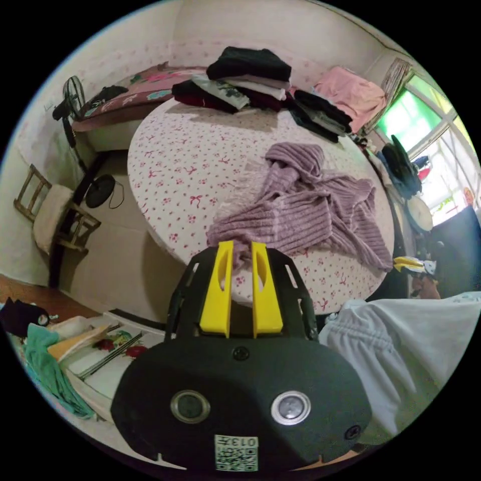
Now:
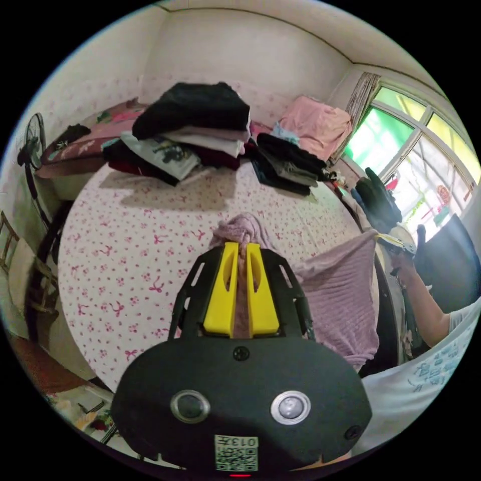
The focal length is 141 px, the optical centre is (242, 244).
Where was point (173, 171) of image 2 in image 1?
[233, 102]
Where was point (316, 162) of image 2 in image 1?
[344, 116]
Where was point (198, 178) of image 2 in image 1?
[248, 113]
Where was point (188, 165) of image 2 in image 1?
[243, 101]
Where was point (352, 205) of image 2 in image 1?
[377, 164]
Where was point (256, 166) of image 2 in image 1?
[293, 113]
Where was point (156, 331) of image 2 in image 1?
[221, 184]
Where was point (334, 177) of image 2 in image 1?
[365, 143]
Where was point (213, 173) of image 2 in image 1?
[259, 112]
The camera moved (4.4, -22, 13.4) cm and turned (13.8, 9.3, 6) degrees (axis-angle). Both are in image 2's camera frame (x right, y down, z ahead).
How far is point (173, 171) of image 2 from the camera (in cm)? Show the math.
In image 1: (233, 102)
Lens distortion: too large to triangulate
Depth by eye ≈ 34.5 cm
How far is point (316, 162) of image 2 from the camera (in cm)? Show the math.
In image 1: (344, 116)
Lens distortion: too large to triangulate
Depth by eye ≈ 52.1 cm
